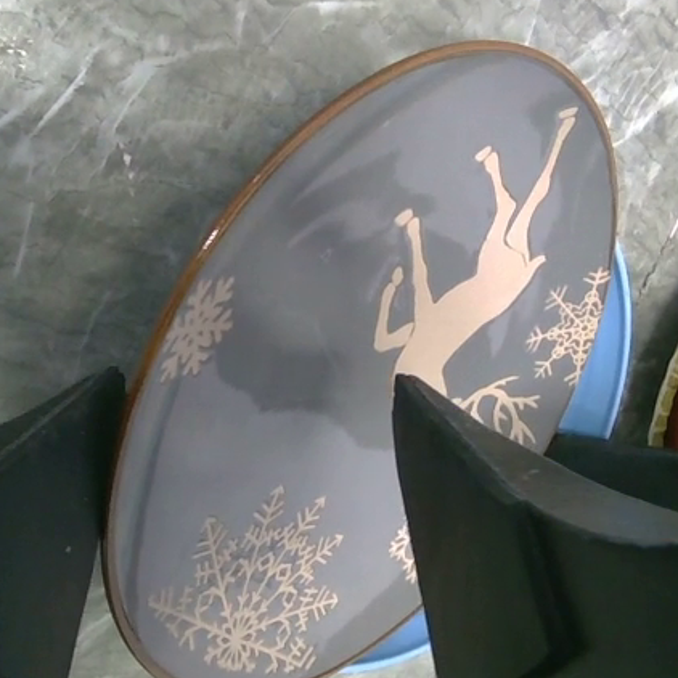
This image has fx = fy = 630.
Is the gripper to the left or right of the blue plate at pixel (592,415) in the image?
(A) left
(B) right
Answer: A
Compared to the blue plate at pixel (592,415), is the grey snowflake plate at pixel (423,235) down or up on screen?
(A) up
(B) down
Answer: A
Horizontal direction for moving the blue plate at pixel (592,415) to the grey snowflake plate at pixel (423,235)? (left/right)
(A) left
(B) right
Answer: A
Does the blue plate at pixel (592,415) lie farther from the camera than the grey snowflake plate at pixel (423,235), or closer to it?
(A) farther
(B) closer
Answer: A
